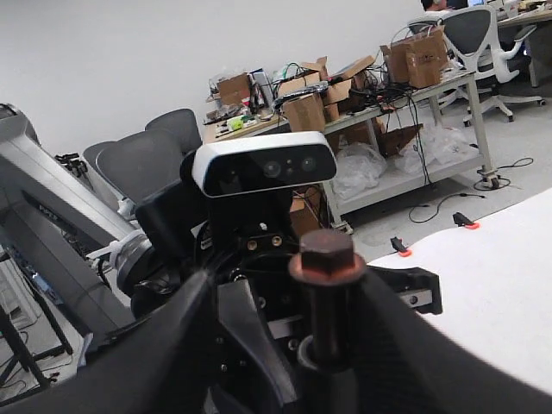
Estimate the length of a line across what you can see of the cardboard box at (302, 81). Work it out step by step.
Actual size ~ 26.1 cm
Opposite edges: (278, 90), (319, 75)
Apparent size = sqrt((319 - 278)**2 + (90 - 75)**2) = 44 px
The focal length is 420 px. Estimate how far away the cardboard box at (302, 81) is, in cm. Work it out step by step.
Distance from the camera = focal length * actual size / apparent size = 420 * 26.1 / 44 = 249.1 cm
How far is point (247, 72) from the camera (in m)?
3.766
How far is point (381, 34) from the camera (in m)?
3.848
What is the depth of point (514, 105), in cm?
359.2
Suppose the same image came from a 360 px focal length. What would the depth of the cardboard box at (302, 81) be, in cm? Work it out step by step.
Distance from the camera = focal length * actual size / apparent size = 360 * 26.1 / 44 = 213.5 cm
